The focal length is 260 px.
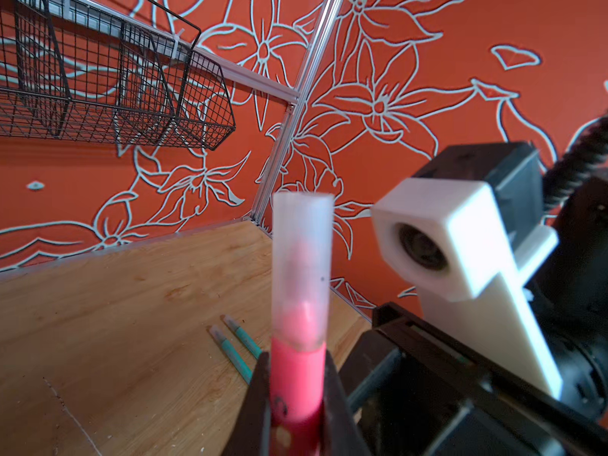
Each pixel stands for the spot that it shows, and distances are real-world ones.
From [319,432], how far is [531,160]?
91 mm

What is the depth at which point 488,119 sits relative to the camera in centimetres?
56.5

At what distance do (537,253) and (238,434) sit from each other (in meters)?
0.100

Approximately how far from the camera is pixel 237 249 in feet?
2.306

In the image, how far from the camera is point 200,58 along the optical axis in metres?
0.450

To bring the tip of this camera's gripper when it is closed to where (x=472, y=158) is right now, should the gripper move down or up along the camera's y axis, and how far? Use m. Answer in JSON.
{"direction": "up", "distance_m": 0.068}

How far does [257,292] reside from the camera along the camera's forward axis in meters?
0.599

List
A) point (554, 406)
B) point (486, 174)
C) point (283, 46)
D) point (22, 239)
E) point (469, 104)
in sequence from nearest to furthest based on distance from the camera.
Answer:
point (486, 174) < point (554, 406) < point (22, 239) < point (469, 104) < point (283, 46)

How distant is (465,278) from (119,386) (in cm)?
44.6

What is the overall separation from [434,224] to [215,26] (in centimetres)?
57.3

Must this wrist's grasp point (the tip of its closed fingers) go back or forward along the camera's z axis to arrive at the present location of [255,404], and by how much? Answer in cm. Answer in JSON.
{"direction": "back", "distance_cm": 2.3}

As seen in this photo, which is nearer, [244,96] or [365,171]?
[244,96]

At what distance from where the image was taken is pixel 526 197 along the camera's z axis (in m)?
0.077

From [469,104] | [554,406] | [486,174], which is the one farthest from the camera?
[469,104]

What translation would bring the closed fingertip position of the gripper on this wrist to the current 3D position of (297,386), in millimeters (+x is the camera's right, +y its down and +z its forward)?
(5, -11, -30)

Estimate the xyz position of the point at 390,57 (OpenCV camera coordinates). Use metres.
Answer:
(0.212, -0.395, 0.634)

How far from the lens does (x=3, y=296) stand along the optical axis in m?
0.362

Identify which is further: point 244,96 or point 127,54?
point 244,96

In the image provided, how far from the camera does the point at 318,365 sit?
0.219 feet

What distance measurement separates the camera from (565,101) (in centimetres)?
50.5

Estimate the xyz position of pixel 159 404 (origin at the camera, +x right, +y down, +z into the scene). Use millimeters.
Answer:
(-201, 227, 349)

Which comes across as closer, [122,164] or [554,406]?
[554,406]

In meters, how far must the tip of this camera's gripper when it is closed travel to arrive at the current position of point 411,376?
0.059

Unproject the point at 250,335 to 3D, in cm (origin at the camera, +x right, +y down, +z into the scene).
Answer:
(-10.6, 19.5, 50.1)

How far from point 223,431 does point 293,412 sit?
382mm

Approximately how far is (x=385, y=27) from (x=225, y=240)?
0.655 m

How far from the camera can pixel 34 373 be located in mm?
314
